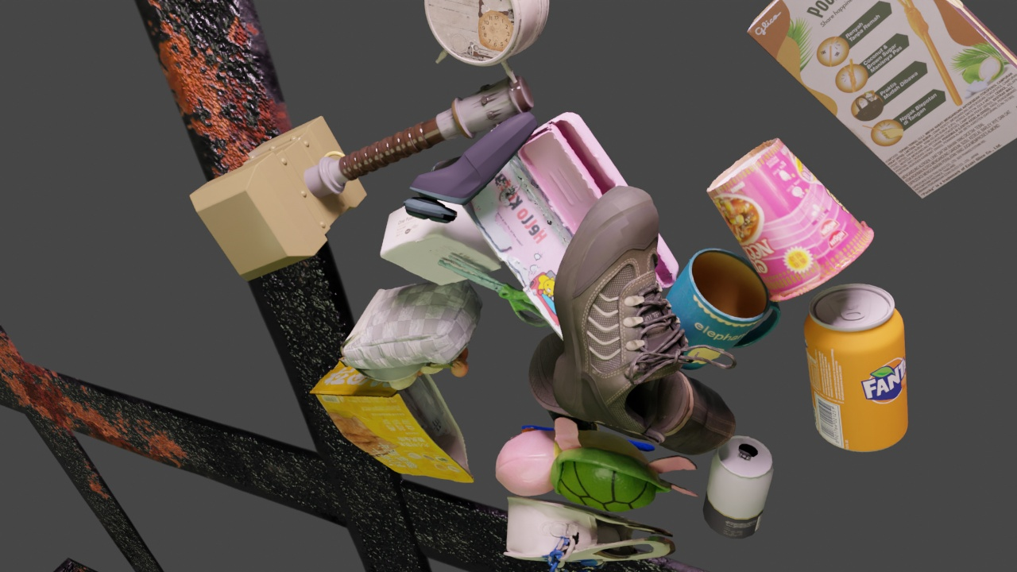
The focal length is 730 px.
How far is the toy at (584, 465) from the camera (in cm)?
84.2
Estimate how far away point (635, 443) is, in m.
0.917
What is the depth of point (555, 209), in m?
0.682
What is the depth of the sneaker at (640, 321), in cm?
63.6
